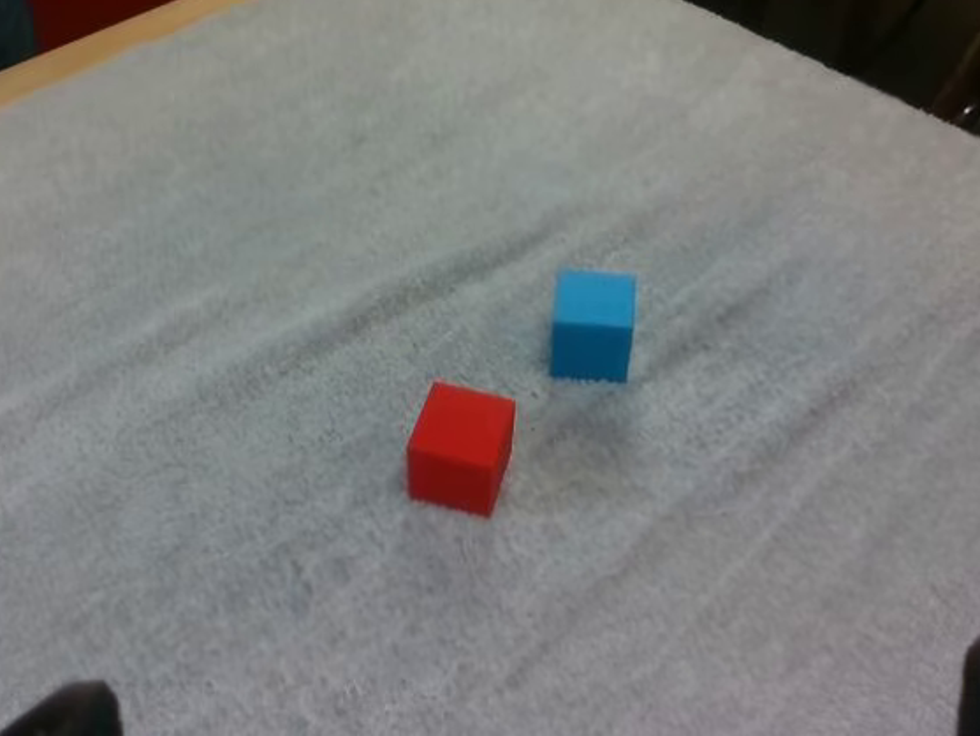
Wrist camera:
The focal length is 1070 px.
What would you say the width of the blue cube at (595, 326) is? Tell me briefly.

I'd estimate 3.9 cm.

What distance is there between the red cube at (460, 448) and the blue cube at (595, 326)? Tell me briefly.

Estimated: 9.8 cm.

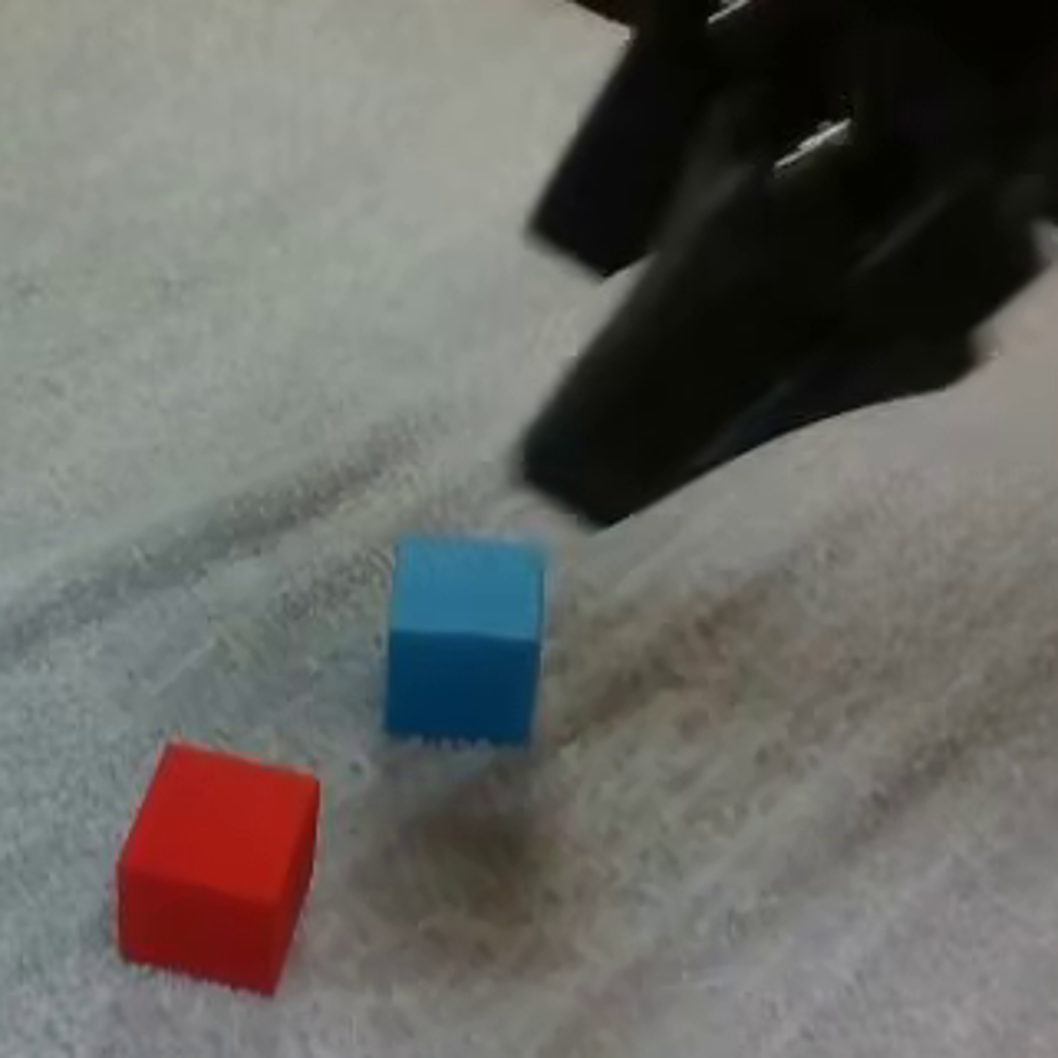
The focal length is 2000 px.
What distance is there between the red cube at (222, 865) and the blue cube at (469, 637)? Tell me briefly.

Estimated: 9.6 cm.

